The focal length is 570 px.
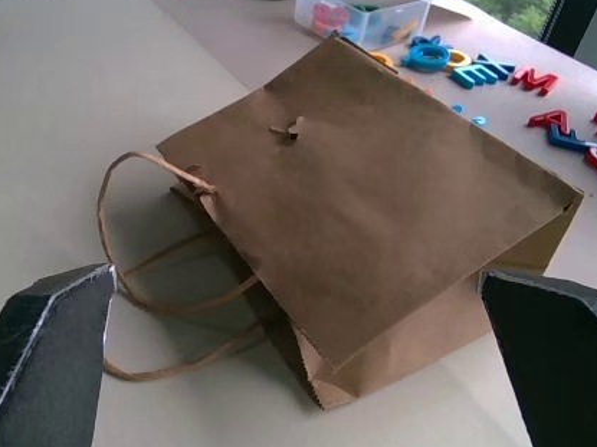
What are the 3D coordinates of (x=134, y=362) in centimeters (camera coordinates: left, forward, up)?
(8.6, 29.1, -7.3)

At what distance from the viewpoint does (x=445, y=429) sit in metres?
0.289

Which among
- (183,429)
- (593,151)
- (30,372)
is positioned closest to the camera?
(30,372)

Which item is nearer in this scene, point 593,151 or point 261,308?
point 261,308

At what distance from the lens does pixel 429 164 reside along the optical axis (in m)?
0.309

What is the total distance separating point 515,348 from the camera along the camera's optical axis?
96mm

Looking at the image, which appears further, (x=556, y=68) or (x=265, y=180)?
(x=556, y=68)

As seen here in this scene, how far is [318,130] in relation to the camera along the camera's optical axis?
34.2 cm

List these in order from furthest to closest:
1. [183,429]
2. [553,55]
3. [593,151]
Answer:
[553,55] → [593,151] → [183,429]

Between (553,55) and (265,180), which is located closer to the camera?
(265,180)

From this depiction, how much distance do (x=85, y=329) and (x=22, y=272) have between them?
0.894 feet

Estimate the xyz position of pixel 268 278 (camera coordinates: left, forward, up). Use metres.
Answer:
(0.016, 0.292, -0.028)

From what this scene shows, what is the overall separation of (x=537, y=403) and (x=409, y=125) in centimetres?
25.4

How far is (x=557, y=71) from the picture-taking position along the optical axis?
0.646 metres

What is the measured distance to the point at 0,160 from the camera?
1.303ft

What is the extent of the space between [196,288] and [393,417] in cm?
13.2

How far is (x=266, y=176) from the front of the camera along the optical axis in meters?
0.329

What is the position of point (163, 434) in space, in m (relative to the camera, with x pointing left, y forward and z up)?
(0.064, 0.265, -0.100)

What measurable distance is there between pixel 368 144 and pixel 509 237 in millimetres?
94

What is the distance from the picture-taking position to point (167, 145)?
1.189 feet

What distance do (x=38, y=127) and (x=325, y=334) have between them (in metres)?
0.302

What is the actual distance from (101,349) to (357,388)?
0.720 feet

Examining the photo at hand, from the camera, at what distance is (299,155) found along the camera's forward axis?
0.333 meters
